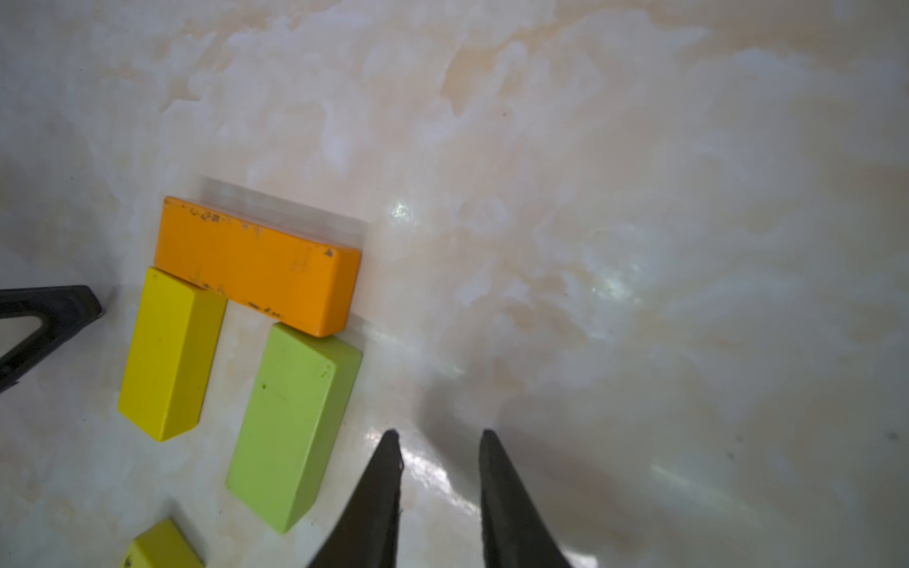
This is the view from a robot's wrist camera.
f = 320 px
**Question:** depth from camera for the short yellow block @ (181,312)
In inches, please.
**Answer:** Roughly 4.9 inches.

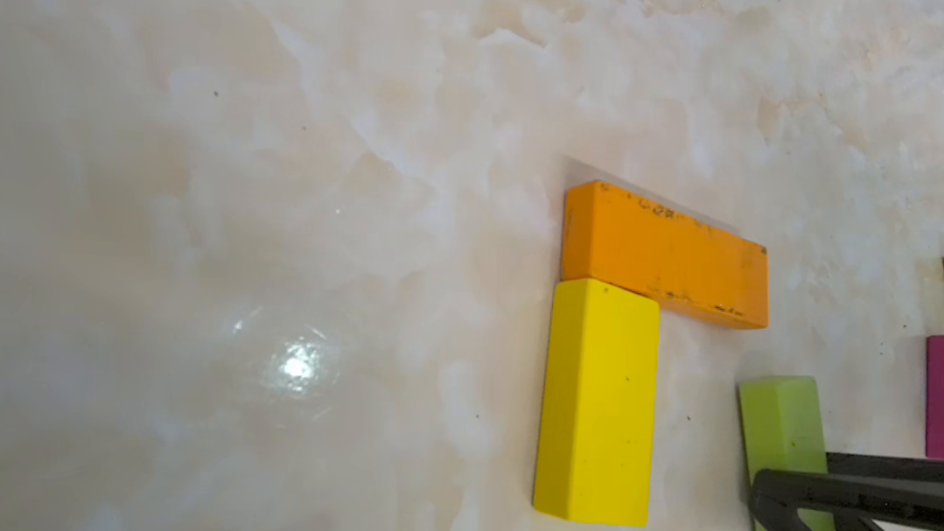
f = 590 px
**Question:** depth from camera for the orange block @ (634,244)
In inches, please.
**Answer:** Roughly 6.9 inches.

